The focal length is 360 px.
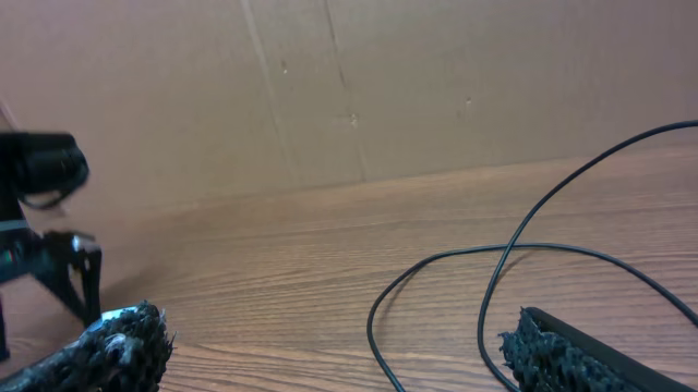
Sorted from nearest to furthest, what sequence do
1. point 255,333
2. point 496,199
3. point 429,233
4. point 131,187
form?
point 255,333 < point 429,233 < point 496,199 < point 131,187

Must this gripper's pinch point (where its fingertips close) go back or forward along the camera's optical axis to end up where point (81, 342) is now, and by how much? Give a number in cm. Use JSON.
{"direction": "back", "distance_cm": 2.5}

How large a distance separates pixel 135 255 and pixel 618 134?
0.812 metres

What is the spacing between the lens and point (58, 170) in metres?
0.385

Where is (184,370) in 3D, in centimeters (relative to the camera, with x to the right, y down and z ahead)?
(-16.0, 17.6, 34.9)

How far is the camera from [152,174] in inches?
30.18

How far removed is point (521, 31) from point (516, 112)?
11.8 cm

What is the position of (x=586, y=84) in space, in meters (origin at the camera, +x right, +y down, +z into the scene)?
(0.351, -0.161, 0.512)

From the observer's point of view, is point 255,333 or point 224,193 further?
point 224,193

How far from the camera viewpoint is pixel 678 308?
283 millimetres

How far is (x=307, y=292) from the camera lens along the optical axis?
41.4cm

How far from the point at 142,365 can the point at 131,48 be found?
0.731 meters

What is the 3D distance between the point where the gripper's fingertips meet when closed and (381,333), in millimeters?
260

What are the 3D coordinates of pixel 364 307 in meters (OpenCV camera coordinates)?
(0.020, 0.119, 0.370)

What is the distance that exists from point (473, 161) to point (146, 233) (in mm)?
628

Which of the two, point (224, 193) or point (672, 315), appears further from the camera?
point (224, 193)

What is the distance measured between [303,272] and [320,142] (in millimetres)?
274

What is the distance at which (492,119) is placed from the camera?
0.562 m

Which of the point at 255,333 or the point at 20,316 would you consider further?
the point at 20,316

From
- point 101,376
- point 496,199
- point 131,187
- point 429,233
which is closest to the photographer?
point 101,376

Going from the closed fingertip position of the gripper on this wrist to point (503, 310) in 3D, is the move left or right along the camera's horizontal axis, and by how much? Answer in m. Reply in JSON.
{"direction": "right", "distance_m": 0.145}

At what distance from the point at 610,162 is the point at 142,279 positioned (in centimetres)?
72.3

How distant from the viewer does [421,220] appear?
0.499 m

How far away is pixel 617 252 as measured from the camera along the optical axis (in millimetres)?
354

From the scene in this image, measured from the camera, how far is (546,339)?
0.267 feet

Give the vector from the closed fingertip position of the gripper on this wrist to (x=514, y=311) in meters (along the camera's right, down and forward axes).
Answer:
(0.153, 0.072, 0.225)

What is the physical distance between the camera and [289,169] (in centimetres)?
68.4
